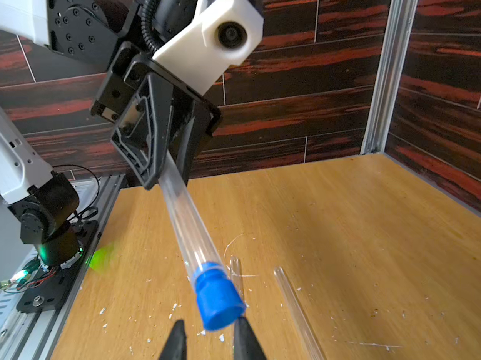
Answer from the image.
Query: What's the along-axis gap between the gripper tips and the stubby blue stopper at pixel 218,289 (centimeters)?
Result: 0.9cm
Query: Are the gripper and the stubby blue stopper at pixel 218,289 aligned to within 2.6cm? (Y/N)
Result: Y
